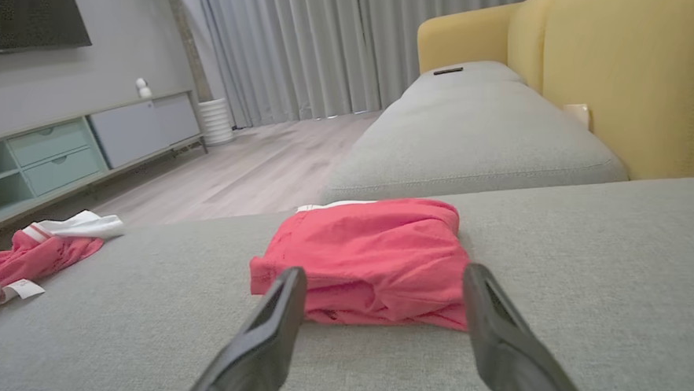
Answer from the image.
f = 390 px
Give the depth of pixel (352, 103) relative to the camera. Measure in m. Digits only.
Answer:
4.05
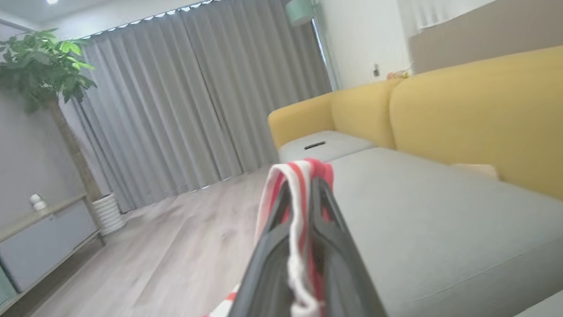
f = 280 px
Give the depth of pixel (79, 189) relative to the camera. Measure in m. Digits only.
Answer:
3.12
